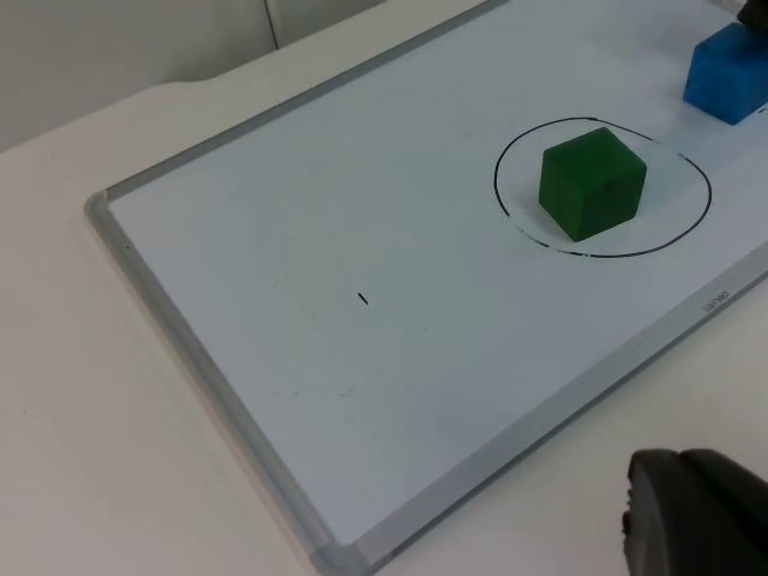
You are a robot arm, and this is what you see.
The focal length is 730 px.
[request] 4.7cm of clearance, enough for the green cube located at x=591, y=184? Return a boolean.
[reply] False
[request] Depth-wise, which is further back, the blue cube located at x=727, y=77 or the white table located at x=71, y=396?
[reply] The blue cube
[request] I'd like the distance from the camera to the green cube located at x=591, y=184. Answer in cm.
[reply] About 48.2cm
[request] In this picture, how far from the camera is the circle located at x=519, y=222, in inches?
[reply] About 21.1in
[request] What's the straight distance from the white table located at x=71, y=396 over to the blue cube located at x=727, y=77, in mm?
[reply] About 520mm
